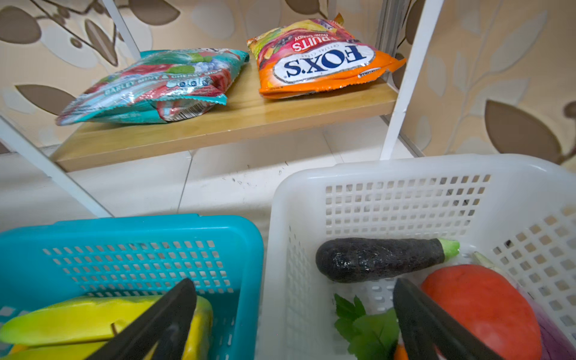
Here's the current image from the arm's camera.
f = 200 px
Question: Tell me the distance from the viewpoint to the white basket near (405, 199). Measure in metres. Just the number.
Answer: 0.211

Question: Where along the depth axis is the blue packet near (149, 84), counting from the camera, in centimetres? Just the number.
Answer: 15.5

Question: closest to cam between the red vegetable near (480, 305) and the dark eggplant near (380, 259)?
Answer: red vegetable

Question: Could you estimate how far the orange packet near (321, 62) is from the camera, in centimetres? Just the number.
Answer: 18.5

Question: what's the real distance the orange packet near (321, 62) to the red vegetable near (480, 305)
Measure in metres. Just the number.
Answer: 0.219

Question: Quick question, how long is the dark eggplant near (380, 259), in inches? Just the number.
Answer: 5.8

